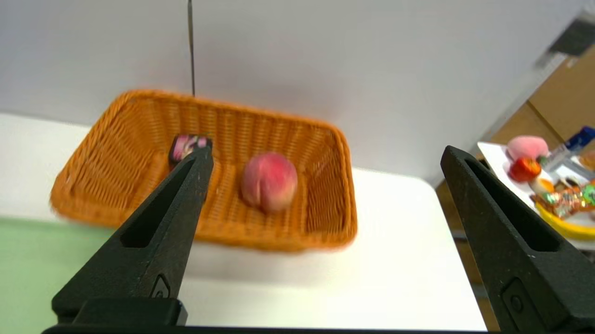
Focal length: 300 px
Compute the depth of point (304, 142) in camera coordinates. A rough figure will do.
0.43 m.
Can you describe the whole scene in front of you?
An orange-brown woven basket sits on a white surface against a pale wall, holding a round reddish object and a small dark and pink item. Two black gripper fingers reach in from the left and right edges. On the right, a cluster of colorful items sits on a separate surface, with a green area at the lower left.
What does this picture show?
It shows a view between two black gripper fingers of a woven basket with a couple of items inside, on a white surface.
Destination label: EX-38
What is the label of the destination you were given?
The destination label is EX-38.
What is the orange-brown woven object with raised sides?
It is a basket.
